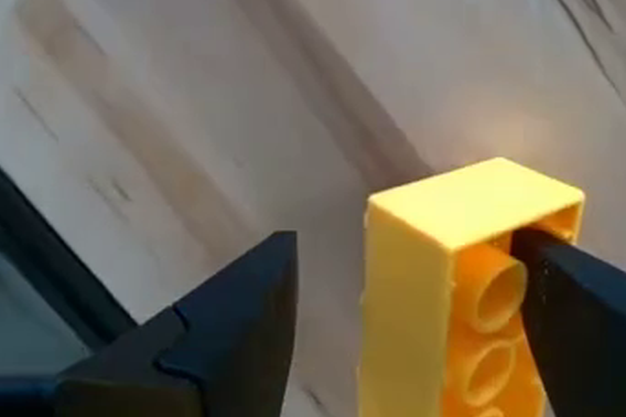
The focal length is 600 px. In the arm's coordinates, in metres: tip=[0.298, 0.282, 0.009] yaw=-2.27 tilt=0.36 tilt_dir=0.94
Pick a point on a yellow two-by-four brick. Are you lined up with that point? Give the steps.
Yellow two-by-four brick: at (467, 304)
Where the gripper would land: (416, 250)
Offset right in the picture: about 0.013 m
Offset up in the picture: about 0.003 m
Picture right, in the arm's axes = (cos(yaw), sin(yaw)) = (cos(-2.27), sin(-2.27)) = (-0.644, -0.765)
Picture up, in the arm's axes = (-sin(yaw), cos(yaw)) = (0.765, -0.644)
Move = offset right * picture right + offset up * picture up = 0.013 * (-0.644, -0.765) + 0.003 * (0.765, -0.644) = (-0.006, -0.012) m
Goal = tip + move = (0.298, 0.282) + (-0.006, -0.012) = (0.292, 0.270) m
Distance to move = sqrt((-0.006)^2 + (-0.012)^2) = 0.013 m
Lined up (within 0.02 m)? 0.013 < 0.02, so yes
